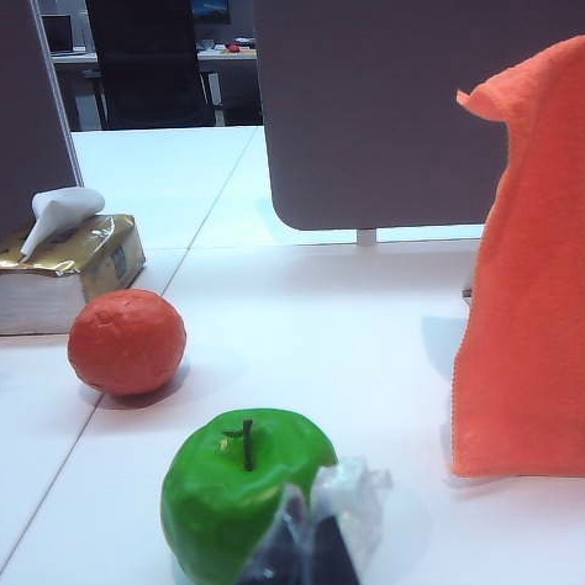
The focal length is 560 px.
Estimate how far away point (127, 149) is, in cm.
104.7
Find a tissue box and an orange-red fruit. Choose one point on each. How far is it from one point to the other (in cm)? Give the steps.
Tissue box: at (12, 296), depth ≈ 45.1 cm
Orange-red fruit: at (127, 338), depth ≈ 35.4 cm
Difference across the image ≈ 13.4 cm
Depth difference = 45.1 − 35.4 = 9.7 cm
Straight-line distance = √(difference across the image² + depth difference²) = √(13.4² + 9.7²) = 16.5 cm
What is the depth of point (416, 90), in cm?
55.5
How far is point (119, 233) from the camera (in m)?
0.518
